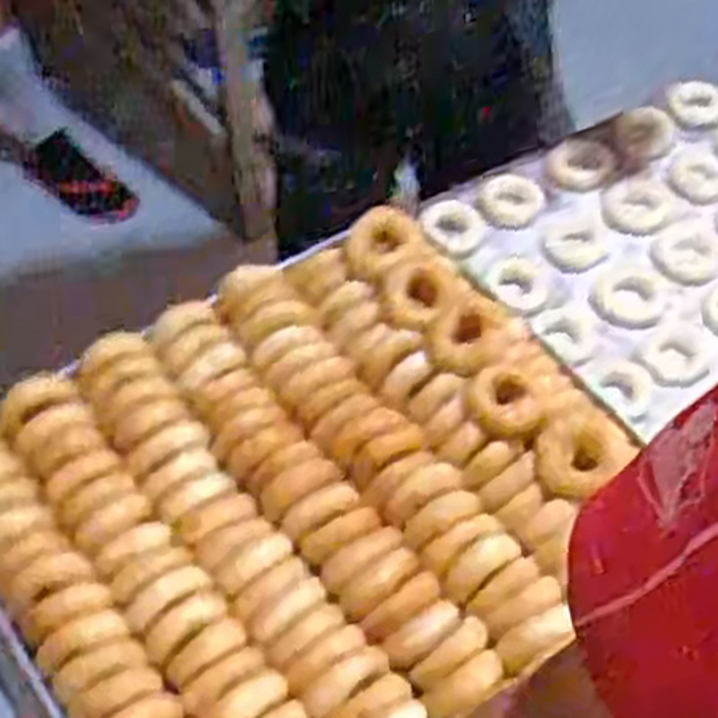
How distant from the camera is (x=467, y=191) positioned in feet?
4.014

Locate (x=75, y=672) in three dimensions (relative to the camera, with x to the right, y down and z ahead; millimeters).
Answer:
(-205, 227, 842)

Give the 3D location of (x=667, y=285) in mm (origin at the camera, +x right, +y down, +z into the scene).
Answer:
(302, -72, 1146)

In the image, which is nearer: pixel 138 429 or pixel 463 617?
pixel 463 617

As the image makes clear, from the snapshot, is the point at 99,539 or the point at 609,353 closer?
the point at 99,539

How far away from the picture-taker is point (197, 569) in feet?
2.972

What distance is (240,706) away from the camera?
0.829 meters

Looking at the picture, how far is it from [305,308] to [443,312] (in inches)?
4.94

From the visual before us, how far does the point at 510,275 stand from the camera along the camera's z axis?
3.741 ft

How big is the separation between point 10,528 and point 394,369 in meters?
0.341

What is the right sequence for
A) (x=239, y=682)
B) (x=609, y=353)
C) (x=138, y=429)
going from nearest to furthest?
1. (x=239, y=682)
2. (x=138, y=429)
3. (x=609, y=353)

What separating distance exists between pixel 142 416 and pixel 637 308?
485mm

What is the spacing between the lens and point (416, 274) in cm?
107.5

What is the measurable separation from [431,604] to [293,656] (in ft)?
0.367

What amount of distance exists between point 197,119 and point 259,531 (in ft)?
1.891

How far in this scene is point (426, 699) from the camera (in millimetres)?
828

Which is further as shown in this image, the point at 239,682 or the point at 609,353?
the point at 609,353

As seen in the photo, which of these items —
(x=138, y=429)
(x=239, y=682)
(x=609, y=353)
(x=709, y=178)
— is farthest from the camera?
(x=709, y=178)

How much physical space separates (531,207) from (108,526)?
1.812ft

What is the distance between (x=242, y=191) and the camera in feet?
4.963

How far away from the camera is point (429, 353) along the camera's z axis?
3.345 ft

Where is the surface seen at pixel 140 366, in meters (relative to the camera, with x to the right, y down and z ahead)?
(-0.187, 0.007, 1.016)

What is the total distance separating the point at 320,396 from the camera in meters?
1.007
